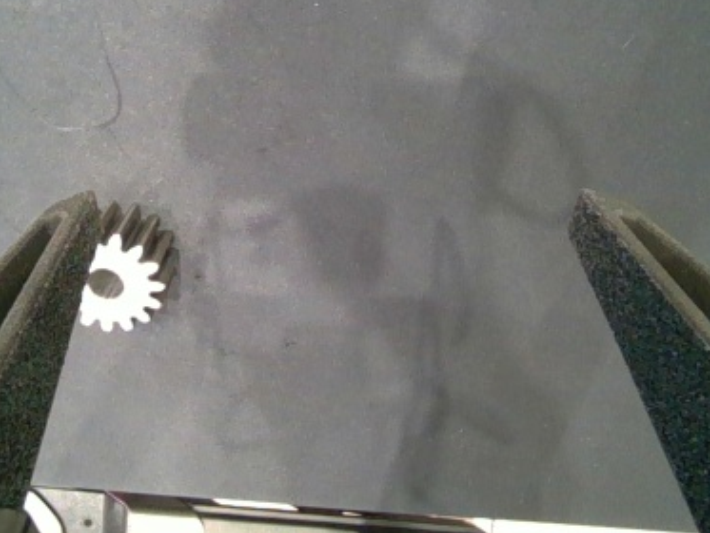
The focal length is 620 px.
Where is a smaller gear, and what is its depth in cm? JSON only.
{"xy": [132, 267], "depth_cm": 25.6}
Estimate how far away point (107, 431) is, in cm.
34.5
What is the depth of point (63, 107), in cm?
25.7
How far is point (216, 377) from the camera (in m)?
0.321
